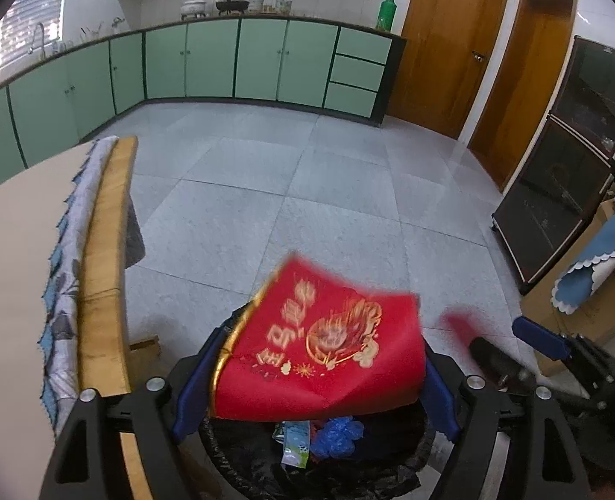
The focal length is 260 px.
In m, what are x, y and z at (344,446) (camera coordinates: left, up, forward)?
(-0.064, -0.354, 0.371)

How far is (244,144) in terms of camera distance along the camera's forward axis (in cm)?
131.8

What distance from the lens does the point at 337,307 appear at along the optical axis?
4.38 inches

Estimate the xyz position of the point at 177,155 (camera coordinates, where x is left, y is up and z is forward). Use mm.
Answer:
(680, 496, 1179)

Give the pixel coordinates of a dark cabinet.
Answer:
[571, 181]

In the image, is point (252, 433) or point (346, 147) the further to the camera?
point (346, 147)

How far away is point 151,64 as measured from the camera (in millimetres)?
1524

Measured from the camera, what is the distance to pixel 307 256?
0.83 meters

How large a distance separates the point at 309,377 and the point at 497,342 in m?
0.93

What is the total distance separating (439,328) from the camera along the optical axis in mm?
711

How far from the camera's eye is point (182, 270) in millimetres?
731

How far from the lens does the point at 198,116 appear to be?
5.159ft

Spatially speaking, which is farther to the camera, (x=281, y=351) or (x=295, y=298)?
(x=295, y=298)

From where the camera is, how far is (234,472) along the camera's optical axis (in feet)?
0.69

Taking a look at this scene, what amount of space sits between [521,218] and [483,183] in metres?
0.78

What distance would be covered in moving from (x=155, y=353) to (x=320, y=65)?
190.0cm

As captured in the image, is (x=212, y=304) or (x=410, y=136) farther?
(x=410, y=136)

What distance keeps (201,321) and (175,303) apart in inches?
3.89

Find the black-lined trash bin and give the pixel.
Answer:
(246, 481)
